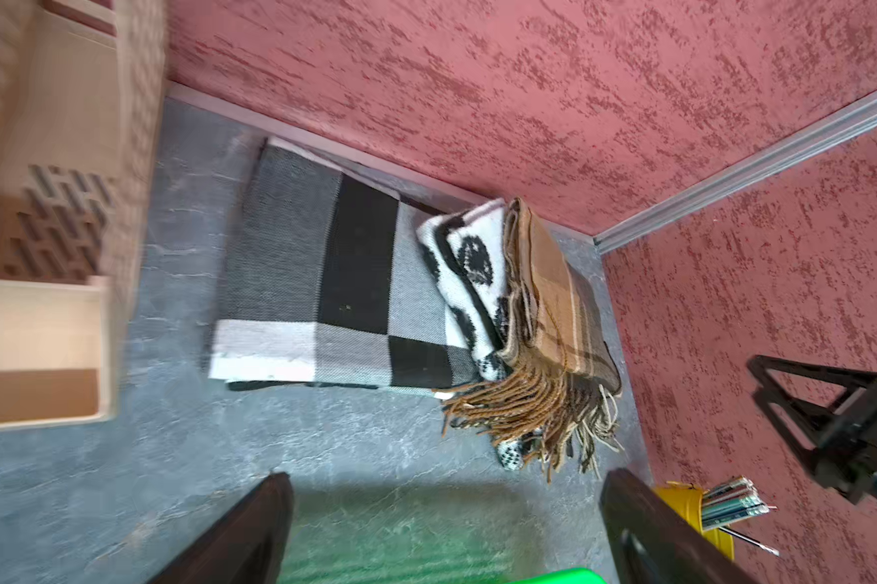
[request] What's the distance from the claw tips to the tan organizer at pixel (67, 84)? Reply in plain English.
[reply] 41.9 centimetres, roughly.
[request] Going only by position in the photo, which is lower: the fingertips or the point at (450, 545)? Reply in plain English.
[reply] The point at (450, 545) is lower in the photo.
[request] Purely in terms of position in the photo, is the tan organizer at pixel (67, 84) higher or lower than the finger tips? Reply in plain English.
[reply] The tan organizer at pixel (67, 84) is higher in the photo.
